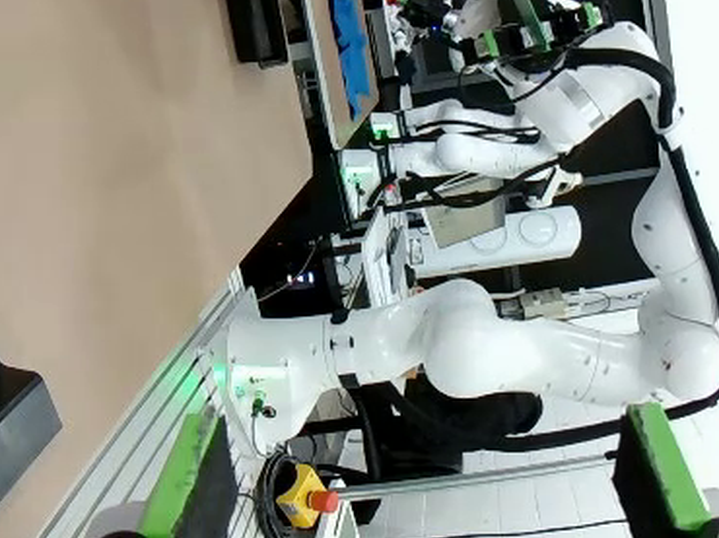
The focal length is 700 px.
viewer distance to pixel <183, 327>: 22.7 inches
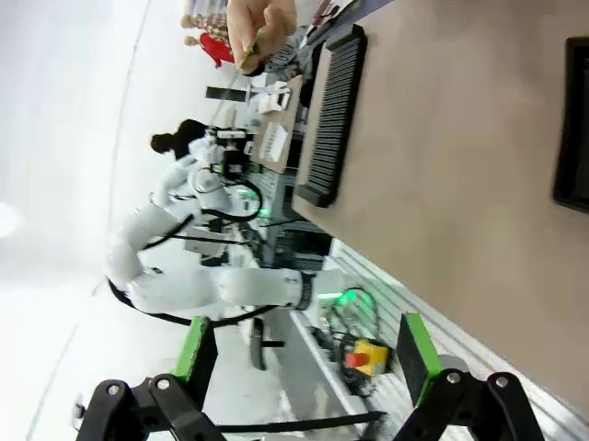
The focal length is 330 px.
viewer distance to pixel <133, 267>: 33.5 inches
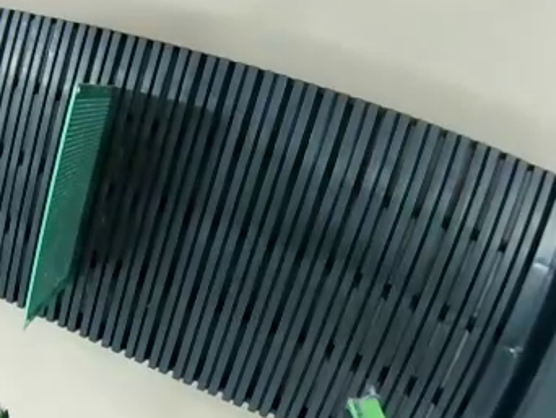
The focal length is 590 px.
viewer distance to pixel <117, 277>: 13.1 inches
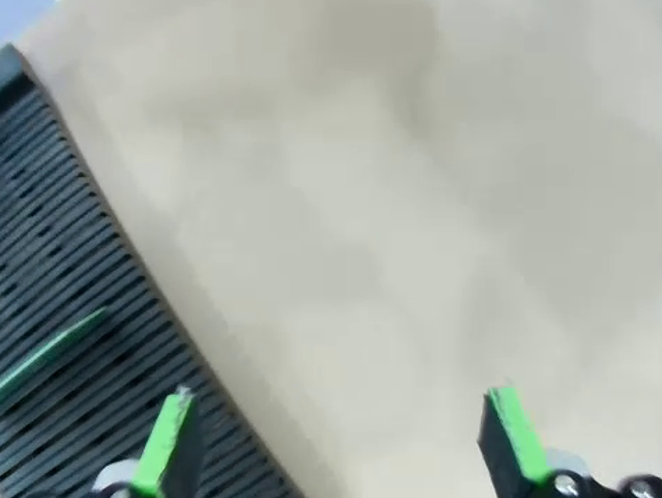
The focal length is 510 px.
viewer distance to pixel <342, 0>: 13.5 inches
